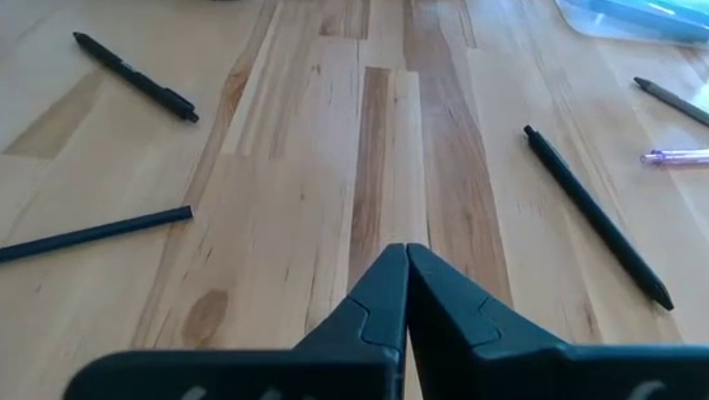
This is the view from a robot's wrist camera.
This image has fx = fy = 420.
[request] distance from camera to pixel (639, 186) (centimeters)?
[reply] 28.0 centimeters
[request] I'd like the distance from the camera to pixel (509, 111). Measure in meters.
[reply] 0.321 meters
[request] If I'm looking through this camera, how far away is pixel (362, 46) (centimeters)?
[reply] 36.2 centimeters
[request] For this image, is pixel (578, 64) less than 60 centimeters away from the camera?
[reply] Yes
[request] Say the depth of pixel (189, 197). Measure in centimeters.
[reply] 24.7 centimeters
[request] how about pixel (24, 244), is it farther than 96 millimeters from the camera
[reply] Yes
